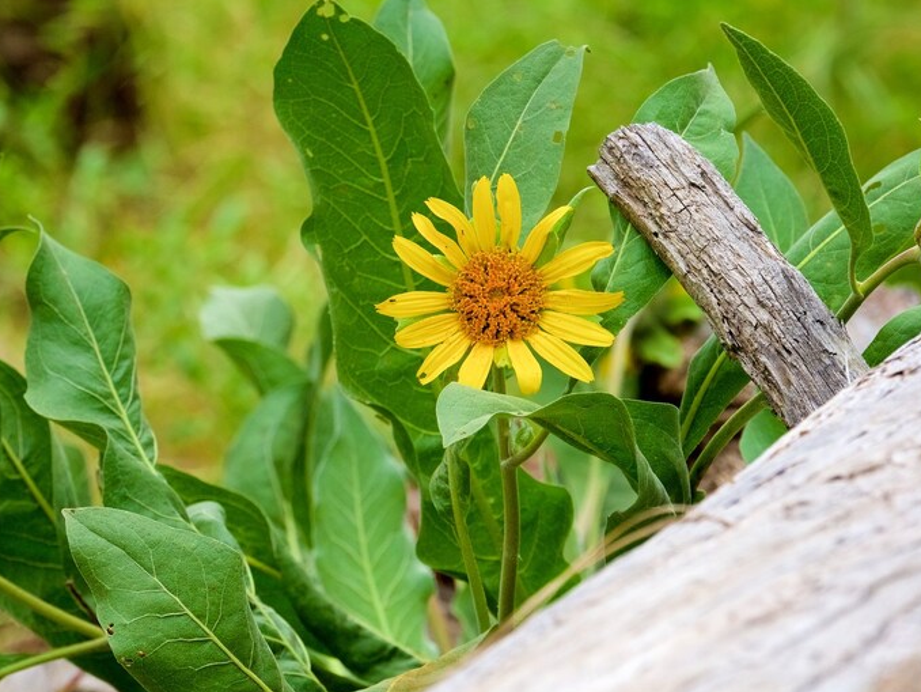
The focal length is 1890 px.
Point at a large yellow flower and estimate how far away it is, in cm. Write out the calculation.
Pixel: (499, 294)
Edge pixels: (394, 249), (611, 339)
Apparent size = √((611 − 394)² + (339 − 249)²) = 235 px
Physical size ≈ 7.9 cm
Depth = focal length × physical size ÷ apparent size = 1890 × 7.9 ÷ 235 = 63.5 cm
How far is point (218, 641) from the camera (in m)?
0.645
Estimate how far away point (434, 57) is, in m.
0.751
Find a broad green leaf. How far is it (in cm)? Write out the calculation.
Pixel: (363, 191)
Edge pixels: (329, 0), (397, 419)
Apparent size = √((397 − 329)² + (419 − 0)²) = 424 px
Physical size ≈ 15.6 cm
Depth = focal length × physical size ÷ apparent size = 1890 × 15.6 ÷ 424 = 69.5 cm
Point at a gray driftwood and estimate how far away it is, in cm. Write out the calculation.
Pixel: (728, 268)
Edge pixels: (617, 129), (832, 396)
Apparent size = √((832 − 617)² + (396 − 129)²) = 343 px
Physical size ≈ 11.8 cm
Depth = focal length × physical size ÷ apparent size = 1890 × 11.8 ÷ 343 = 65.0 cm
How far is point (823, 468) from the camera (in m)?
0.568
